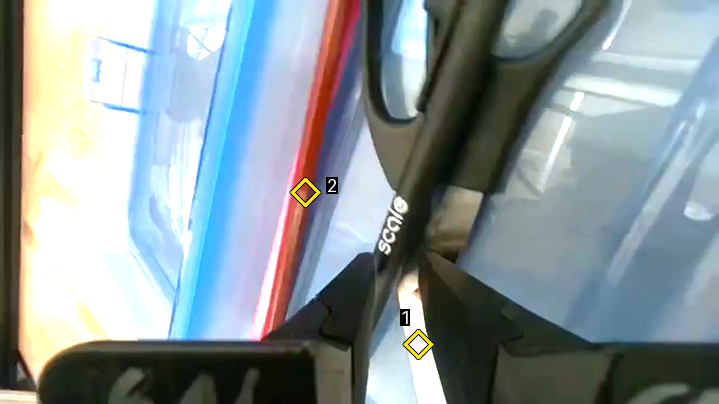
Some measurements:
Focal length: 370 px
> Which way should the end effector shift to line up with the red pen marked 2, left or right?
Hmm, left.
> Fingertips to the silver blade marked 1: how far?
Estimated at 2.7 cm.
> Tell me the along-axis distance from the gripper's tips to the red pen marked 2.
3.4 cm more.
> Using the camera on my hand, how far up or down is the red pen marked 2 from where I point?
Go 1.2 cm up.
